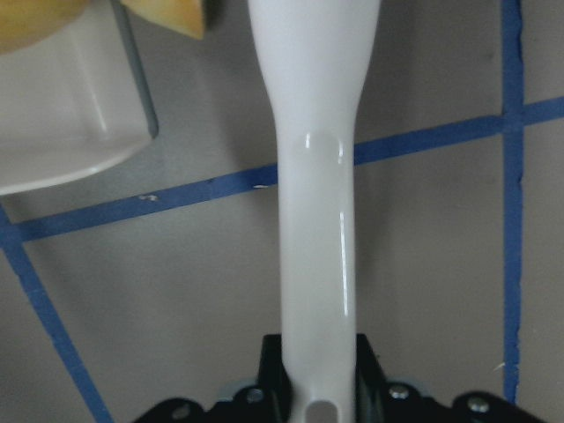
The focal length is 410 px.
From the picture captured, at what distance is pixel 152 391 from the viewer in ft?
0.755

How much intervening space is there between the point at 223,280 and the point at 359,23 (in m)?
0.136

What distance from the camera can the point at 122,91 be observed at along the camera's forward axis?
162mm

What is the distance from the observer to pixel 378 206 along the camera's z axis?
19.8cm

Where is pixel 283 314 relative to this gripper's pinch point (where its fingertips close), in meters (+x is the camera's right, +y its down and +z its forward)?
(-0.012, -0.024, -0.025)

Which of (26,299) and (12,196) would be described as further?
(26,299)

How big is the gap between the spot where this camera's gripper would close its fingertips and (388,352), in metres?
0.089

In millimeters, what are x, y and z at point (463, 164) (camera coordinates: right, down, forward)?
(85, -23, 193)

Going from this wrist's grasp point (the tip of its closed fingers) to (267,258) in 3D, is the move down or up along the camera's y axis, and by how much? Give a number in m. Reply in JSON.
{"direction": "up", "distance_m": 0.035}

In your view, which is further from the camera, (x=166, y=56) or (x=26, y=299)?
(x=26, y=299)

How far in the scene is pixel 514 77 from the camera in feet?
0.592

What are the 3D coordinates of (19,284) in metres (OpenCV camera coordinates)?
(-0.129, 0.035, 0.199)

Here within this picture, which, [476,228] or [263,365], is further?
[476,228]

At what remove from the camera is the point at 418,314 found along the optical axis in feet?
0.735

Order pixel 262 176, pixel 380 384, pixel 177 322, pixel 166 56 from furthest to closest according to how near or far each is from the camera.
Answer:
1. pixel 177 322
2. pixel 262 176
3. pixel 166 56
4. pixel 380 384

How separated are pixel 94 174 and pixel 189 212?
0.044 meters

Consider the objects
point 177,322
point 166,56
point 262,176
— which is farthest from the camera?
point 177,322

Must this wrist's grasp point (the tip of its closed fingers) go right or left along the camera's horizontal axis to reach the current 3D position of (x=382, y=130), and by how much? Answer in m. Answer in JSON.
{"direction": "right", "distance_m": 0.032}

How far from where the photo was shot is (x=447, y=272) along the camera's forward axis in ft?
0.707

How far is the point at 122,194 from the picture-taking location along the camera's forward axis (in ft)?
0.610

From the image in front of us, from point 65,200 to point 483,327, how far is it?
0.228m

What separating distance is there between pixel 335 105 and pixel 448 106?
8.4cm

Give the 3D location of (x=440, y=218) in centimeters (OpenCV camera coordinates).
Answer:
(7.8, 0.3, 20.3)

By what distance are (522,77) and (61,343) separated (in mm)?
259

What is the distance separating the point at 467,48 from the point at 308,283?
12.5 centimetres

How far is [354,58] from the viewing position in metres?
0.122

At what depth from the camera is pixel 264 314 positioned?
216mm
